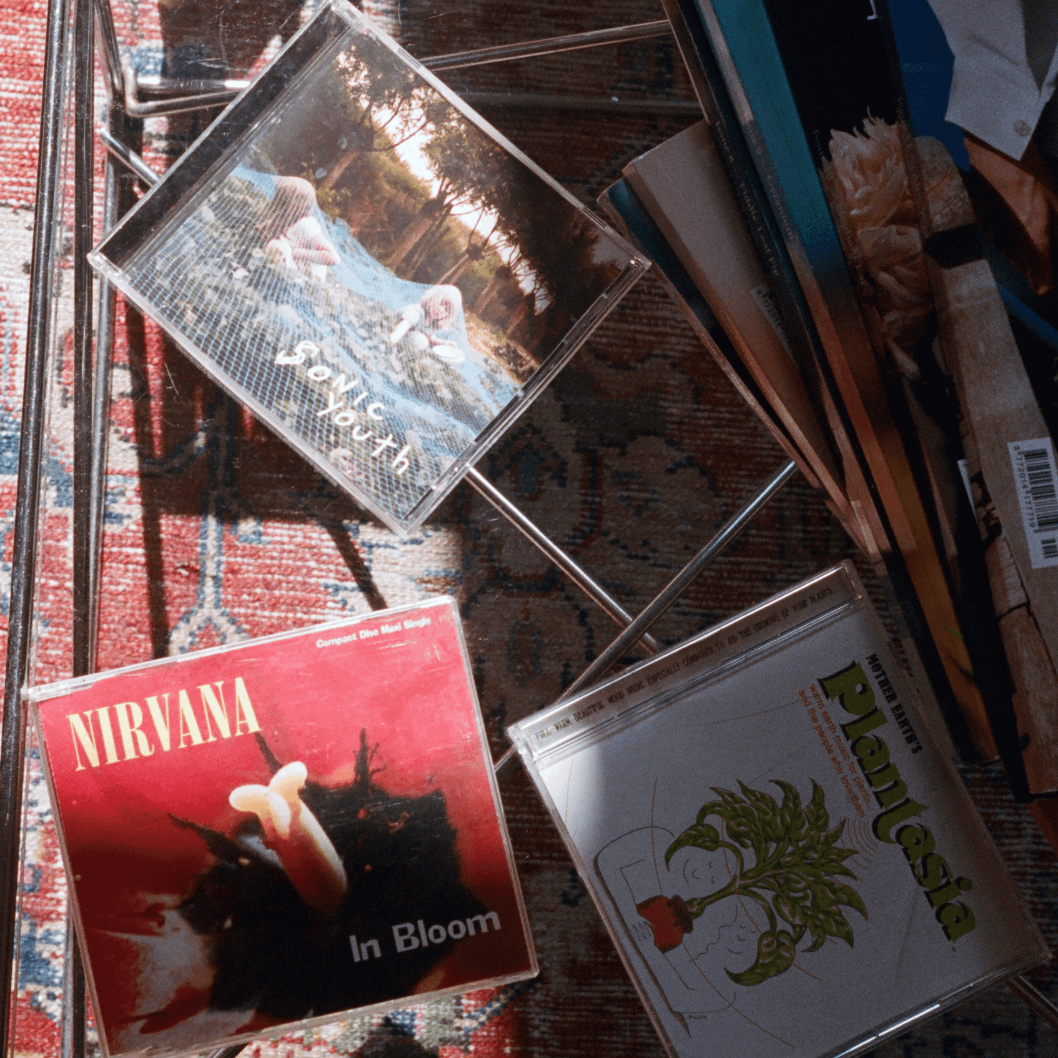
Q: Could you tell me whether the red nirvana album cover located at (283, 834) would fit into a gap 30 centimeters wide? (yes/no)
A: yes
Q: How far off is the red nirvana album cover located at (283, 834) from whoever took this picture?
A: 54.5 centimeters
